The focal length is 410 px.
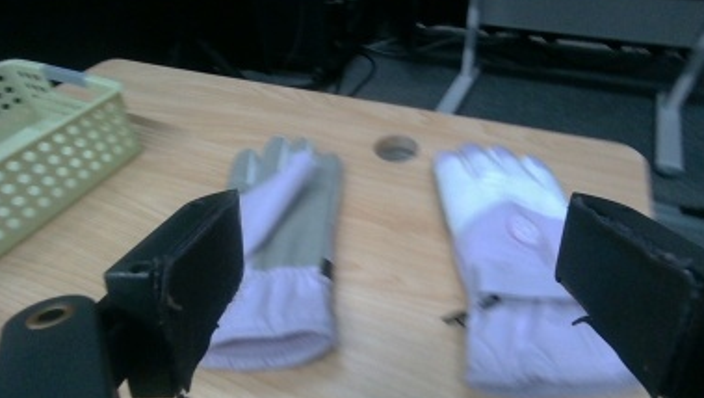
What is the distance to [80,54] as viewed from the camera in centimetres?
123.0

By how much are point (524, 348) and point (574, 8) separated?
1.530m

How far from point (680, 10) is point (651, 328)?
1.688 metres

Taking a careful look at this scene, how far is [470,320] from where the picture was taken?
27.5 cm

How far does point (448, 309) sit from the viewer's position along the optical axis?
0.306 metres

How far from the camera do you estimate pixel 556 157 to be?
424 mm

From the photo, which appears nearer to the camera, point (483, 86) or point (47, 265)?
point (47, 265)

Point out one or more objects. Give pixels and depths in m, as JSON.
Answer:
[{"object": "pale green perforated basket", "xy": [30, 147], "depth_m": 0.371}]

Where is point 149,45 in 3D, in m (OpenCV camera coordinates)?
(-0.720, -0.546, 1.438)

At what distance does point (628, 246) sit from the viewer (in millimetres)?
71

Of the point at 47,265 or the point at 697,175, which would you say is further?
the point at 697,175

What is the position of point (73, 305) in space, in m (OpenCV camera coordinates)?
(-0.042, 0.016, 0.062)

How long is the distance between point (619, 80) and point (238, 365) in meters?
1.929

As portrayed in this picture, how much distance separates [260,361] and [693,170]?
1506 mm

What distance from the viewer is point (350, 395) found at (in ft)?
0.877

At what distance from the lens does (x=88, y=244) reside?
38.3cm

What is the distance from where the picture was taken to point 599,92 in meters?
1.608

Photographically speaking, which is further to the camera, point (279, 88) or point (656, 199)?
point (656, 199)
